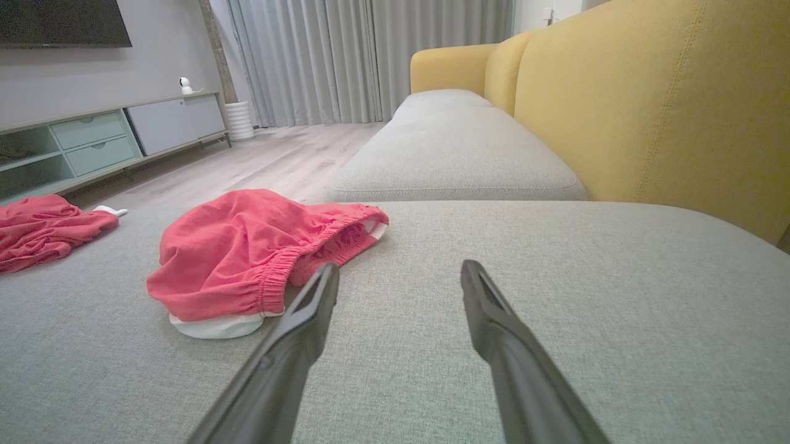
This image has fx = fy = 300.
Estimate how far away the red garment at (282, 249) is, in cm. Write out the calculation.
Actual size ≈ 18.6 cm
Endpoints: (160, 261), (375, 240)
Size in pixels = √((375 - 160)² + (261 - 240)²) = 216 px
Depth = focal length · actual size / size in pixels = 300 · 18.6 / 216 = 25.8 cm
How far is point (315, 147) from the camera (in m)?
2.62
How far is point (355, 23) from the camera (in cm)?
314.0
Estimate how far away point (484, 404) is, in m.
0.17
